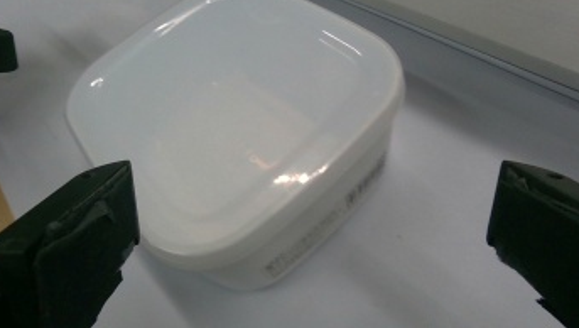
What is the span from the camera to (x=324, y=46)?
0.147m

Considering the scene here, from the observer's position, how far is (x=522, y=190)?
80mm

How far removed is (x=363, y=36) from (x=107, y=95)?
0.111 metres

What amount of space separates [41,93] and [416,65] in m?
0.271

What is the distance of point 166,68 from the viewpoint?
0.159m

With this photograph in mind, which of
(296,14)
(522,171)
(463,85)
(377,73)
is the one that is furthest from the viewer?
(463,85)

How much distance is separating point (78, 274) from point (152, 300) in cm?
12.6

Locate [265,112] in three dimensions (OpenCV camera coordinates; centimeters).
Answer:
(-0.9, -1.9, 13.7)

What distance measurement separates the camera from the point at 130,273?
18.3 cm

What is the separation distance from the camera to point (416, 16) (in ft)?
0.706

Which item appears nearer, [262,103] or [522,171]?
[522,171]

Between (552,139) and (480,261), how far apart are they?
71mm

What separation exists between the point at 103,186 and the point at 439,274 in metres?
0.135

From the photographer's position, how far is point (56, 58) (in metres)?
0.294

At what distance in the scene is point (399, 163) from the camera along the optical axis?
0.184 m

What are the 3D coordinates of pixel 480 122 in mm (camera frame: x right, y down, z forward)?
(96, -21, 186)

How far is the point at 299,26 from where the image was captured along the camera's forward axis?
15.5 centimetres

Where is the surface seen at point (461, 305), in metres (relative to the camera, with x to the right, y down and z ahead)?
(0.068, 0.056, 0.148)

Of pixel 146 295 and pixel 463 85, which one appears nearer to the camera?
pixel 146 295

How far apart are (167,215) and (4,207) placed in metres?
0.198

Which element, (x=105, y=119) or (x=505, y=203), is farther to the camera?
(x=105, y=119)

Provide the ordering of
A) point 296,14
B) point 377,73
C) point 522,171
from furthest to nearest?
1. point 296,14
2. point 377,73
3. point 522,171

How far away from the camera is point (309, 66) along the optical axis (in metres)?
0.143
